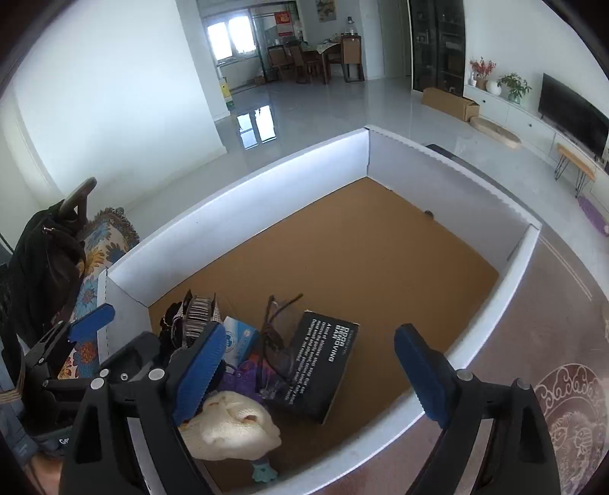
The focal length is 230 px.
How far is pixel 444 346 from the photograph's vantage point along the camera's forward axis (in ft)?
0.714

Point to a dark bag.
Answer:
(42, 259)

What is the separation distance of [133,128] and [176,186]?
0.627 m

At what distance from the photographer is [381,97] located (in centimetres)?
226.7

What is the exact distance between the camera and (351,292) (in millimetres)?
275

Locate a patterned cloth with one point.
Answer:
(571,411)

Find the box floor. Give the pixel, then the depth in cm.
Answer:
(381, 267), 28.8 cm

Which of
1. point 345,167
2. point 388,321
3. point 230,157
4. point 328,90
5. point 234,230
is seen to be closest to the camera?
point 388,321

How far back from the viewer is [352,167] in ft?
1.191

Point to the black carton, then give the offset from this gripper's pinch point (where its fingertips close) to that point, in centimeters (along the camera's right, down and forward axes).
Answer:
(324, 366), offset (1.3, 5.8, 6.9)

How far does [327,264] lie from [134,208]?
2.014 metres

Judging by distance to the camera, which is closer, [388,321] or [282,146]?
[388,321]

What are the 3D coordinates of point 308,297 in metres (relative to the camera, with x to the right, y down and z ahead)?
(0.000, 0.043, 0.279)

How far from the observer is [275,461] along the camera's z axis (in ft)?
0.570

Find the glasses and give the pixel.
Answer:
(274,331)

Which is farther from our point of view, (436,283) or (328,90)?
(328,90)

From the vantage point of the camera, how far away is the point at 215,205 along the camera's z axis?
0.900ft

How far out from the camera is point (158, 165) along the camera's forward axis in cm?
143.0

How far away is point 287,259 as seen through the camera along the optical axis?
1.029ft

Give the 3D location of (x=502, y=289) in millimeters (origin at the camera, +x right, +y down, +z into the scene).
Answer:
(154, 22, 138)

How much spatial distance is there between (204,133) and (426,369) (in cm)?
196.6
